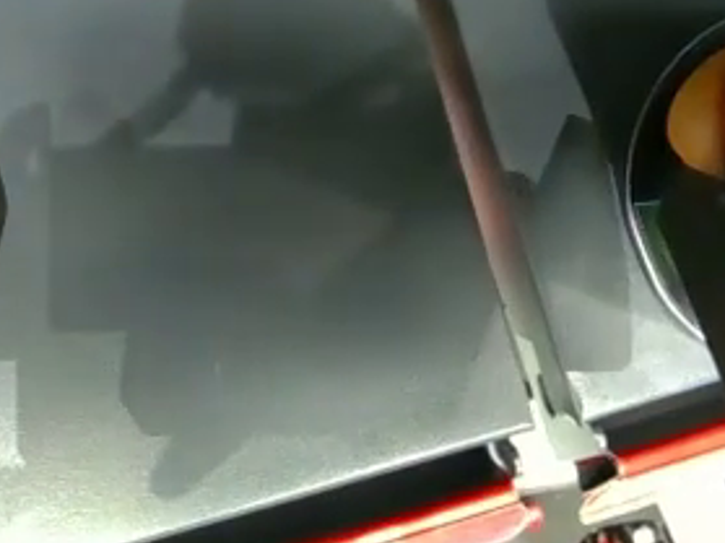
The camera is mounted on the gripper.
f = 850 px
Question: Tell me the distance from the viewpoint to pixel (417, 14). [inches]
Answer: Roughly 6.1 inches

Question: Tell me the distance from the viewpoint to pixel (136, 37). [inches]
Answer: Roughly 5.8 inches

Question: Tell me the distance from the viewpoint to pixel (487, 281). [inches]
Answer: Roughly 6.2 inches

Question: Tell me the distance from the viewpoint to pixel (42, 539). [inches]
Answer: Roughly 5.8 inches

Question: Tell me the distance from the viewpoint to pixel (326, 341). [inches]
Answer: Roughly 6.0 inches

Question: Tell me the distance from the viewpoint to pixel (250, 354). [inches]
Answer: Roughly 6.0 inches

